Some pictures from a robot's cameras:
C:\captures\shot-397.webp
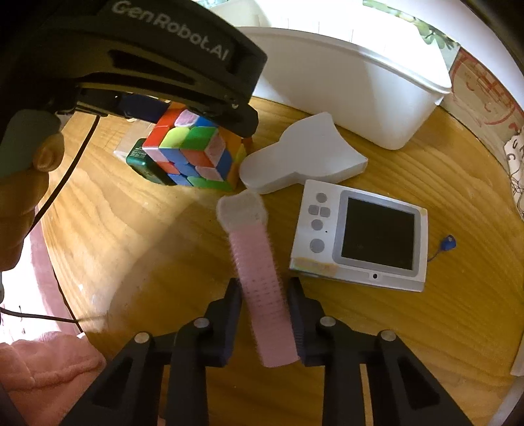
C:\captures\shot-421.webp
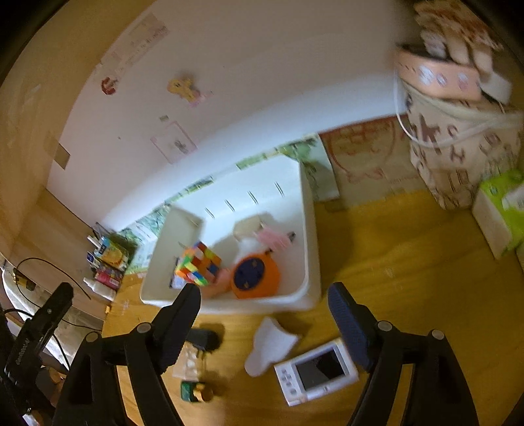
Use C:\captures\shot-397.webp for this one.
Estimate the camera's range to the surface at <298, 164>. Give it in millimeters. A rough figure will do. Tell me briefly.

Roughly 130 millimeters from the viewpoint.

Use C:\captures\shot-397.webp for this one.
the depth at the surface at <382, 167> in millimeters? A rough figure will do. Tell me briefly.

Close to 143 millimeters.

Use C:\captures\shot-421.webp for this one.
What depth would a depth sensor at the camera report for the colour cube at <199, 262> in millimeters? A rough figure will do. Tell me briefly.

Its depth is about 324 millimeters.

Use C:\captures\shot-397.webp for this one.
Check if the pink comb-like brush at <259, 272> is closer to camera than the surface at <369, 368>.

No

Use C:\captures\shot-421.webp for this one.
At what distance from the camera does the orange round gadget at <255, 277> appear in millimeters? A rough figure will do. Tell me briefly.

Around 282 millimeters.

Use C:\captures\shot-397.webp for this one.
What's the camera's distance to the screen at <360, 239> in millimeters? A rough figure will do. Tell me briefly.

Close to 106 millimeters.

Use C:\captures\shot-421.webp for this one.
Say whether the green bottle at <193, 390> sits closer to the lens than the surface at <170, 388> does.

Yes

